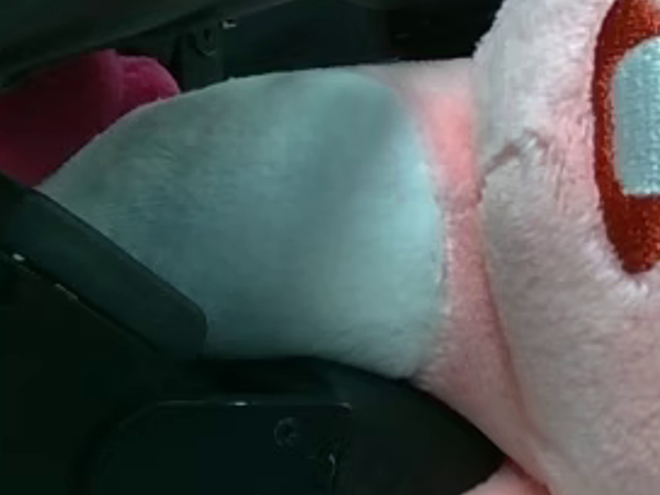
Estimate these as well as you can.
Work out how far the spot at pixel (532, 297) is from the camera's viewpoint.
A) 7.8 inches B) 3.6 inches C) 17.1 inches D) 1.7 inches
B
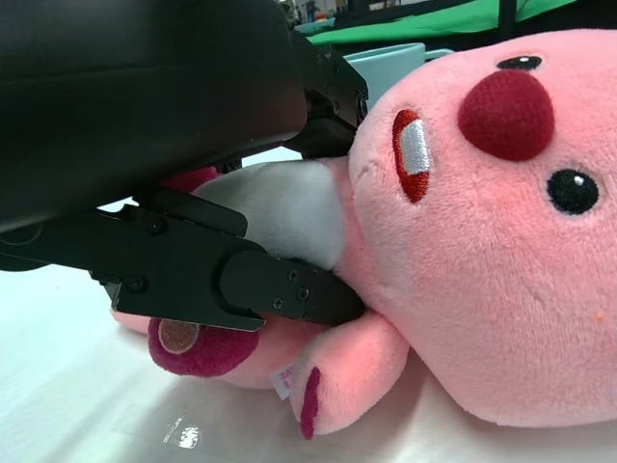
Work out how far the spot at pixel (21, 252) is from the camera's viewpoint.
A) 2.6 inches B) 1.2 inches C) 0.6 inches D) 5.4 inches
A
